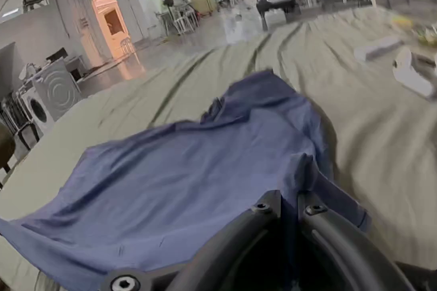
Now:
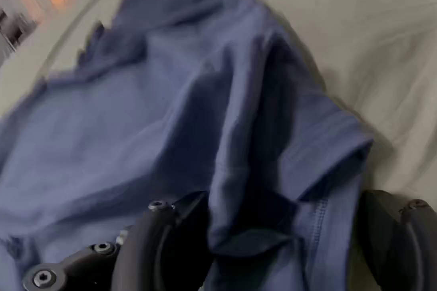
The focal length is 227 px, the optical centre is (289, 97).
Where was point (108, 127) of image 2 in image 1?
[238, 150]
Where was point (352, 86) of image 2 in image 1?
[347, 137]
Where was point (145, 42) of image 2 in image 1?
[249, 112]
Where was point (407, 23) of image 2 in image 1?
[379, 110]
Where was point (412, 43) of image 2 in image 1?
[378, 119]
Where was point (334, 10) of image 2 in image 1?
[346, 104]
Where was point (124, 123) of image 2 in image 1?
[248, 149]
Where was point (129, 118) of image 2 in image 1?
[251, 147]
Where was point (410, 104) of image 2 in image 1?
[368, 143]
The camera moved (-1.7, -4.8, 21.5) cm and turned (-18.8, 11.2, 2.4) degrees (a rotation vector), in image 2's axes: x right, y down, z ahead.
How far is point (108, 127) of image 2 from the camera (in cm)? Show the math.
In image 1: (238, 150)
Lens distortion: too large to triangulate
Depth by eye ≈ 13.6 cm
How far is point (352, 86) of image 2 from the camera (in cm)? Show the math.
In image 1: (347, 137)
Lens distortion: small
Corrected for the turn = (347, 137) rotated by (18.8, -11.2, -2.4) degrees = (301, 60)
Disparity in x = 301 - 352 = -51 px
Pixels from centre = 301 - 289 = 12 px
Depth = (focal length * move right - pixels from centre * move ahead) / disparity = (227 * (-1.7) - 12 * 21.5) / (-51) = (-385.9 - 258) / (-51) = -643.9 / (-51) = 12.6 cm
